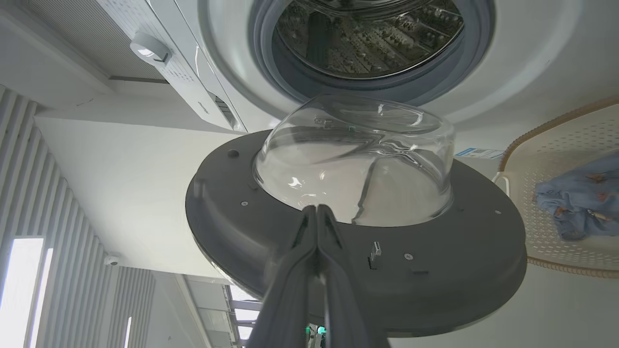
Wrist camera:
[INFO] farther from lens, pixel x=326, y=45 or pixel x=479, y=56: Pixel x=326, y=45.
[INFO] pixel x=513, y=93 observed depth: 35.5cm.
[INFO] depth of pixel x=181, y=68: 40.5cm.
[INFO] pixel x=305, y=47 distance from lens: 54.1cm.
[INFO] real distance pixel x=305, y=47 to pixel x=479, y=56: 35.2cm.
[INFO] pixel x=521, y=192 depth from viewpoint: 44.8cm.
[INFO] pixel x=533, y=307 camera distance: 50.7cm.
